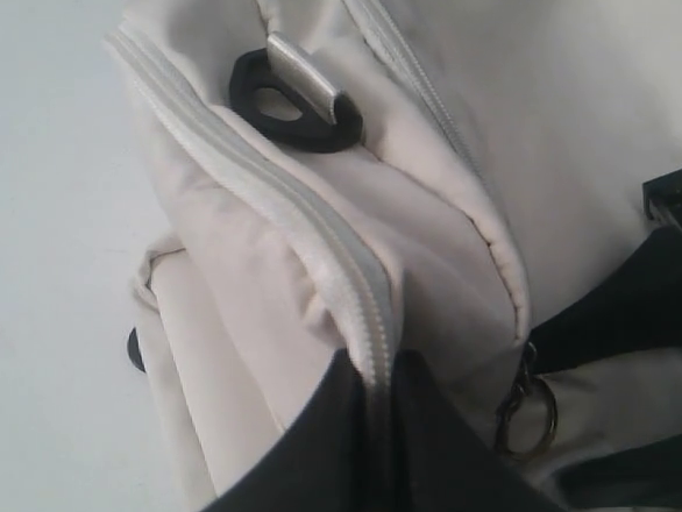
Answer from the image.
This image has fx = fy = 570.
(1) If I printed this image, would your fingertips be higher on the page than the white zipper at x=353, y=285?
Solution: no
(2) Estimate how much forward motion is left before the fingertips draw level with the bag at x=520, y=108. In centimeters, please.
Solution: 19 centimeters
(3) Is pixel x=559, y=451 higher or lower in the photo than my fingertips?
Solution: lower
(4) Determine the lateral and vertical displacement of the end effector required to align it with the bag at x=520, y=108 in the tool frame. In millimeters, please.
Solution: 72 millimeters to the right, 32 millimeters up
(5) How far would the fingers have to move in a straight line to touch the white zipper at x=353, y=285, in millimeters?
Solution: 26 millimeters
